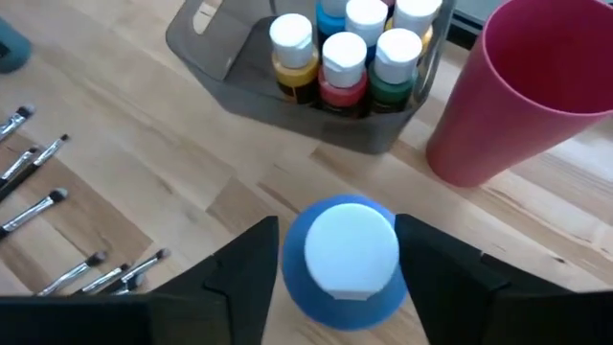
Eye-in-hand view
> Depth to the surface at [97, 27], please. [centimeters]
~34.7 centimeters
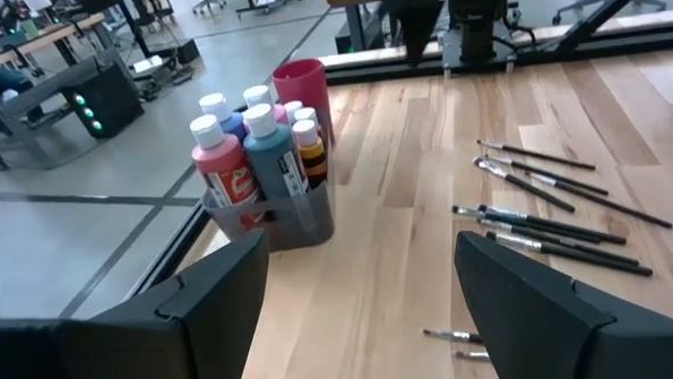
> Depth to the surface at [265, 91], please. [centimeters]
~38.1 centimeters
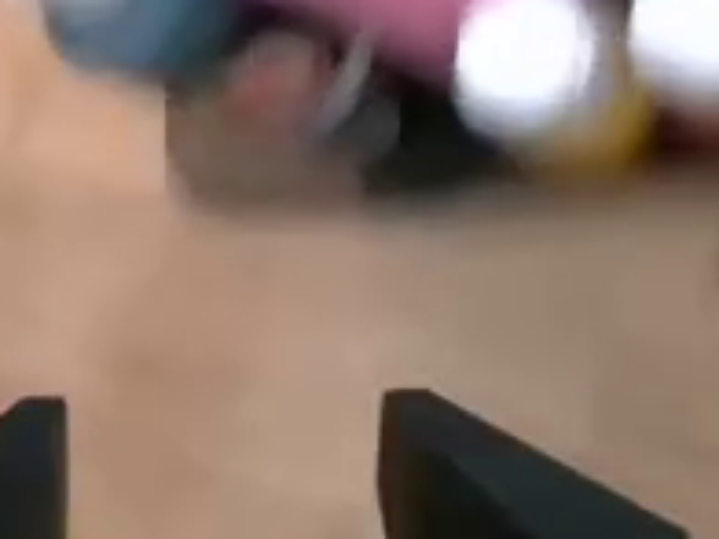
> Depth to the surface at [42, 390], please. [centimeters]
~44.0 centimeters
